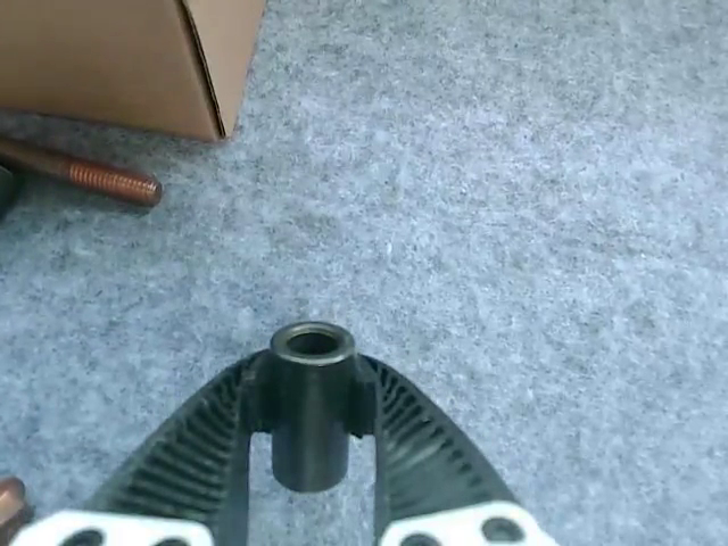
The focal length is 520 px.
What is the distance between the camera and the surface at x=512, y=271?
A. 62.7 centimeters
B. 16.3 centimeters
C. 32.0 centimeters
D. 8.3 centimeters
B
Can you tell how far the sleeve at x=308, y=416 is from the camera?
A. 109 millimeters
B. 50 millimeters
A
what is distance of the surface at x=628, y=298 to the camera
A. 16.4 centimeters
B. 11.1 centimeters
A
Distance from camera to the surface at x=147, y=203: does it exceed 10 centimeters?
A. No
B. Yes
B
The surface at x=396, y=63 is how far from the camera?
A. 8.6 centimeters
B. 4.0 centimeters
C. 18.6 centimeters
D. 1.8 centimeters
C
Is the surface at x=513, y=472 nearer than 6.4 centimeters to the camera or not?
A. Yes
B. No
B
